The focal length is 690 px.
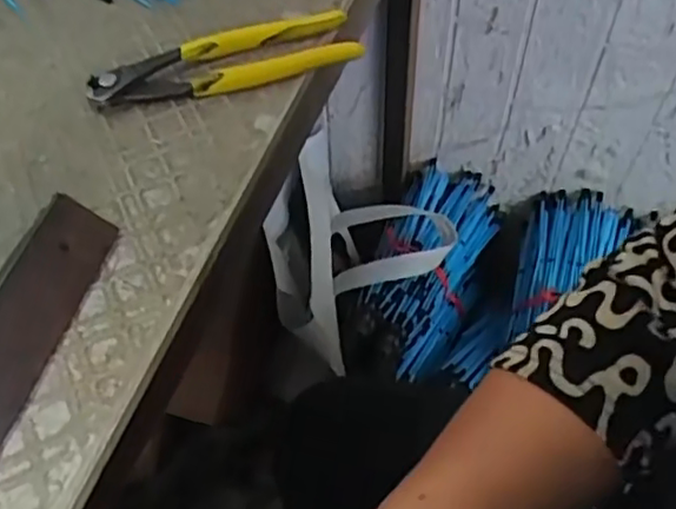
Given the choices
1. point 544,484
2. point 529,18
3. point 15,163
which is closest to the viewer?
point 544,484

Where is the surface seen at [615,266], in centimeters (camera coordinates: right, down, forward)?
(12.7, 0.6, 31.4)

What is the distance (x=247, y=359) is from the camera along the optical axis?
84.4 cm

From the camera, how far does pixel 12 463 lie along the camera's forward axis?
0.28 m

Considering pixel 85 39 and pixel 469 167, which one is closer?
pixel 85 39

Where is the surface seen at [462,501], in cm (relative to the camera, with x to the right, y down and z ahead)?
(5.0, 10.0, 27.9)

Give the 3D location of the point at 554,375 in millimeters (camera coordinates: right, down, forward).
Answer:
(93, 52, 296)

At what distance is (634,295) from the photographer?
0.987 ft

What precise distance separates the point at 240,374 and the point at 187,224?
523 mm

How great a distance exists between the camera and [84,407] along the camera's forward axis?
299 millimetres

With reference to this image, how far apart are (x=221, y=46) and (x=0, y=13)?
6.62 inches

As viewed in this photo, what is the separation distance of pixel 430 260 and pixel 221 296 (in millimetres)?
253

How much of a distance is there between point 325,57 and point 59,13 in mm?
199

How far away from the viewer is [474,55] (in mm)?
776

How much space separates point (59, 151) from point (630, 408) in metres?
0.33

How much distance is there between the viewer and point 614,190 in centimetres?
85.3

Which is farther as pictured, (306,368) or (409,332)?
(306,368)

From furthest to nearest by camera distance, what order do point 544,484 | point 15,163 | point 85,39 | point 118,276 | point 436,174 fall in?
point 436,174 > point 85,39 > point 15,163 > point 118,276 > point 544,484

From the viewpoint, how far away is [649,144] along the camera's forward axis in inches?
30.94

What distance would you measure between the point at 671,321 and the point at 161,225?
0.25 metres

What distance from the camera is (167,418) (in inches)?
30.22

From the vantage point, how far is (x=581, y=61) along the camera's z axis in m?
0.72

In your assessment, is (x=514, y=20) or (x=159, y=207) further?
(x=514, y=20)
